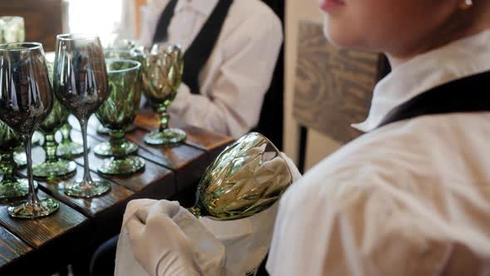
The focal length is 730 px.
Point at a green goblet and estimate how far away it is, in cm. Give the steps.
Position in the image: (49, 136)
Endpoints: (52, 51), (54, 178)
Size in pixels = √((54 − 52)² + (178 − 51)²) = 127 px
True size ≈ 18.2 cm
Distance = focal length × true size ÷ size in pixels = 730 × 18.2 ÷ 127 = 104.6 cm
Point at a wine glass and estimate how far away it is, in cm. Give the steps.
Position in the image: (81, 96)
Endpoints: (78, 34), (88, 197)
Size in pixels = √((88 − 78)² + (197 − 34)²) = 163 px
True size ≈ 21.4 cm
Distance = focal length × true size ÷ size in pixels = 730 × 21.4 ÷ 163 = 95.8 cm
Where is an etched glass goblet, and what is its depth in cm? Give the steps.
Position in the image: (162, 88)
Endpoints: (161, 44), (164, 144)
Size in pixels = √((164 − 161)² + (144 − 44)²) = 100 px
True size ≈ 16.2 cm
Distance = focal length × true size ÷ size in pixels = 730 × 16.2 ÷ 100 = 118.3 cm
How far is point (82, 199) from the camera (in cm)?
98.8
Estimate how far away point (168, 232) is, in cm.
82.4
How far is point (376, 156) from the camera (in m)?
0.669
